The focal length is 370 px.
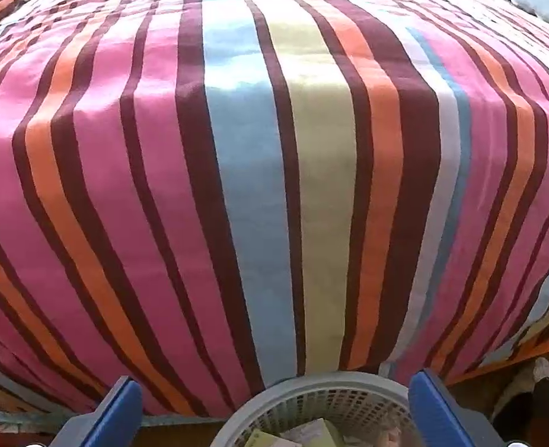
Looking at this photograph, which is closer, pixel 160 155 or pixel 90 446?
pixel 90 446

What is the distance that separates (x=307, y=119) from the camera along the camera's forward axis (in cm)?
16.1

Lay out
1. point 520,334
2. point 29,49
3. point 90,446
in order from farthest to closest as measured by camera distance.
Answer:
point 520,334, point 29,49, point 90,446

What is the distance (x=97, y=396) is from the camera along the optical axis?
269 mm

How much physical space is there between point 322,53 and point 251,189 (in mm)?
83

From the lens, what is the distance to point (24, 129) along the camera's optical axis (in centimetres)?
14.5

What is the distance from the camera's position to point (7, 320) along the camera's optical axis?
194 millimetres

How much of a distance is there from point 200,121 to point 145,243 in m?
0.07

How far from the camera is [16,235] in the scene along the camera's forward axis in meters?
0.16

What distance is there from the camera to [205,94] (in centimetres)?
15.3

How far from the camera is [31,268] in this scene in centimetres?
17.5

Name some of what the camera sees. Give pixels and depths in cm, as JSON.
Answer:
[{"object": "striped bed", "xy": [276, 167], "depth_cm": 16.7}]

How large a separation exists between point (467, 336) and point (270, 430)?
216 millimetres

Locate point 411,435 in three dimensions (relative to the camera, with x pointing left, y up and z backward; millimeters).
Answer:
(-140, -206, -300)

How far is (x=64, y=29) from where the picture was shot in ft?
0.75

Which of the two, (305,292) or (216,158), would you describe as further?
(305,292)

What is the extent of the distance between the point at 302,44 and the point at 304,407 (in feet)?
1.02

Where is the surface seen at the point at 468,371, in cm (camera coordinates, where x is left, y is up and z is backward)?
(-23.7, -16.9, -36.9)
